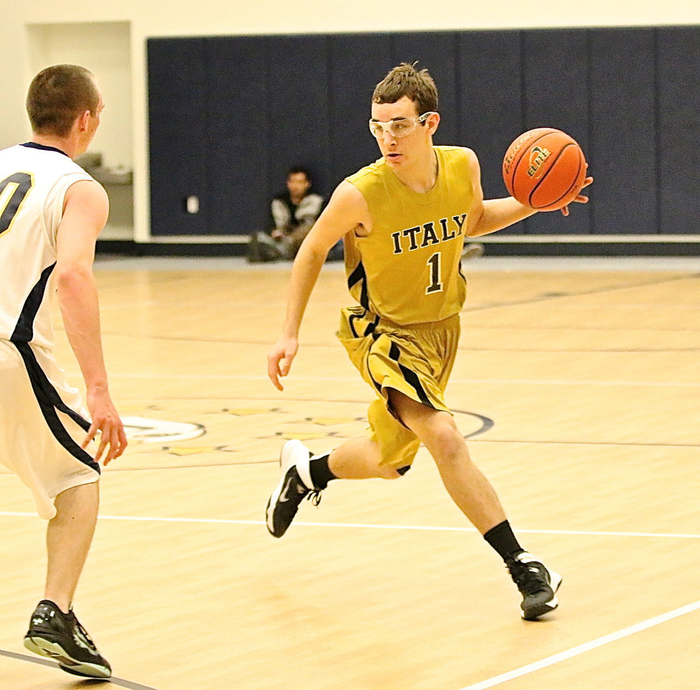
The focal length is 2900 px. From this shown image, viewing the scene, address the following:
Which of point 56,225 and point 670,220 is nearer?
point 56,225

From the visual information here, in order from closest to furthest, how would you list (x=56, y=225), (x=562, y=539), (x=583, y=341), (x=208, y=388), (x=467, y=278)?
(x=56, y=225) → (x=562, y=539) → (x=208, y=388) → (x=583, y=341) → (x=467, y=278)

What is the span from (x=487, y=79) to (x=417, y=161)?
25443mm

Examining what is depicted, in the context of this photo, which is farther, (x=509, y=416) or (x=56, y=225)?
(x=509, y=416)

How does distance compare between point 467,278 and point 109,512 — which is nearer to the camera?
point 109,512

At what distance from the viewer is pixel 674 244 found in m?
33.4

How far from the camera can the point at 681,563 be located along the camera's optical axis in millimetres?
8898

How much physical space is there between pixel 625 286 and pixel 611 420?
13.0m

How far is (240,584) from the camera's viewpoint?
28.4ft

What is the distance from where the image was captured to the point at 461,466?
8086mm

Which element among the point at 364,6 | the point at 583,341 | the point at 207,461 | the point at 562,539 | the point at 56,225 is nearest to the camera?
the point at 56,225

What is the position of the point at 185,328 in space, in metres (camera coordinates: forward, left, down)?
(21.95, 1.25, -0.12)

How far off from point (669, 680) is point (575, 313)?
16082mm

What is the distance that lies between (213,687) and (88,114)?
4.65ft

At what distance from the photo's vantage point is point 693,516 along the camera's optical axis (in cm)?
1013

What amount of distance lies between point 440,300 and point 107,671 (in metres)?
2.15

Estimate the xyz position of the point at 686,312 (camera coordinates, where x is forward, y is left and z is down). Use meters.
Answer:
(22.53, -2.62, -0.25)

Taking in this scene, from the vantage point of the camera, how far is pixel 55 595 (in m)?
6.92

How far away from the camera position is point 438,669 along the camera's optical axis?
23.2 feet

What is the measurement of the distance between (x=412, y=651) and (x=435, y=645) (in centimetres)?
12

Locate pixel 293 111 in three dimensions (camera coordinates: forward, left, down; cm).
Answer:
(3522, 69, -284)

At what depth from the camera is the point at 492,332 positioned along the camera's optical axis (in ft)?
68.4

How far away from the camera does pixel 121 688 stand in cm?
689
